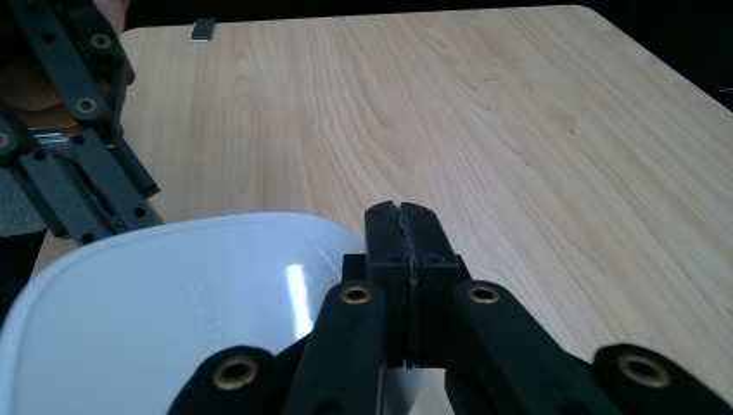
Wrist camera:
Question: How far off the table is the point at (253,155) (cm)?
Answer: 0.0

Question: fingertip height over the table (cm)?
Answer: 11.8

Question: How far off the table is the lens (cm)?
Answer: 21.0

